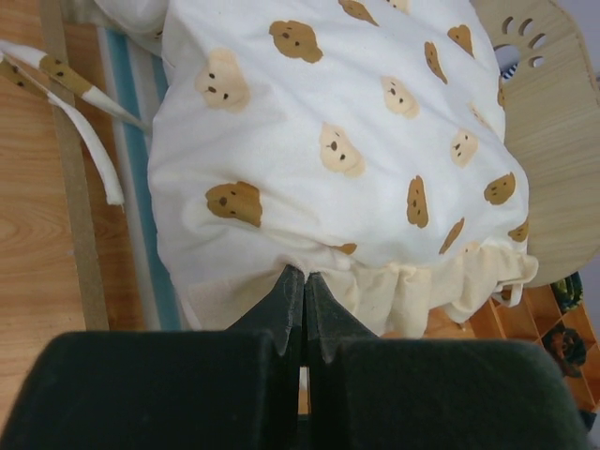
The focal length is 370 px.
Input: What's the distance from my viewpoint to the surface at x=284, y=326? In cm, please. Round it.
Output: About 8 centimetres
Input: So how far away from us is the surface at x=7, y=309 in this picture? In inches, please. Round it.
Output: About 12 inches
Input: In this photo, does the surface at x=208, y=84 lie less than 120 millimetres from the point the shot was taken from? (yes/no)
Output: No
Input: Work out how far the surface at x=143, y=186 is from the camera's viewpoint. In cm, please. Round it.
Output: About 30 centimetres
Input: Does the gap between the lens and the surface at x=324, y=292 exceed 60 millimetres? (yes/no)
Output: Yes
